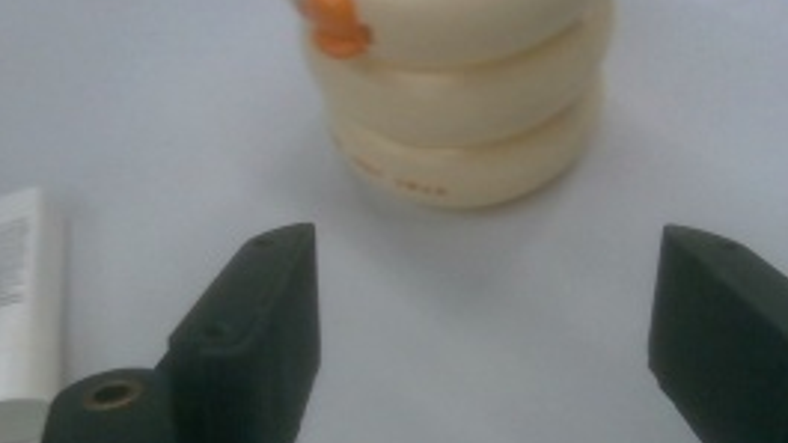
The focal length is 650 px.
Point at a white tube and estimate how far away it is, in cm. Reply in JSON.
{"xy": [13, 385], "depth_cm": 18.5}
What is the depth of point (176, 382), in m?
0.068
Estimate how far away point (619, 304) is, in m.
0.204
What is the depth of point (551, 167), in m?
0.217
